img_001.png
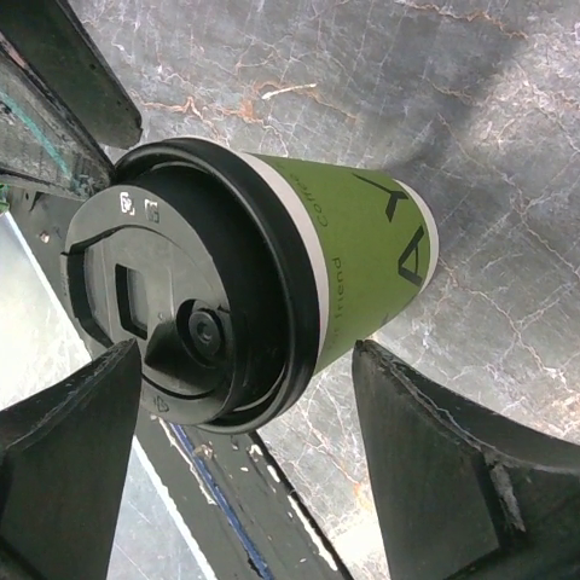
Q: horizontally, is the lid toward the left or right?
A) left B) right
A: A)
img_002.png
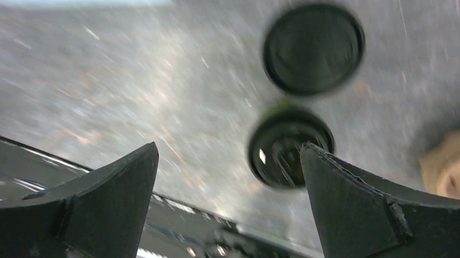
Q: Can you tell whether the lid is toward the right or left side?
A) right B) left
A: A)
